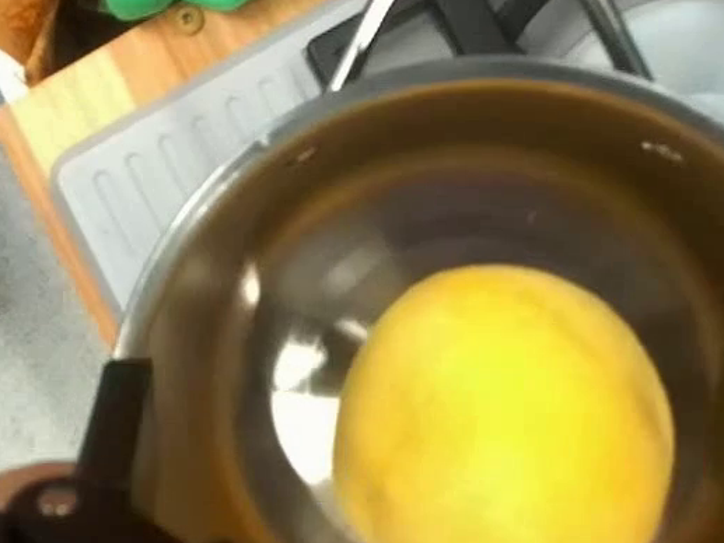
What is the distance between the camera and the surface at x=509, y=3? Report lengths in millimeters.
240 millimeters
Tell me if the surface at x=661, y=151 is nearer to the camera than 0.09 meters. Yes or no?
no
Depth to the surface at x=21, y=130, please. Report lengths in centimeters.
28.4 centimeters
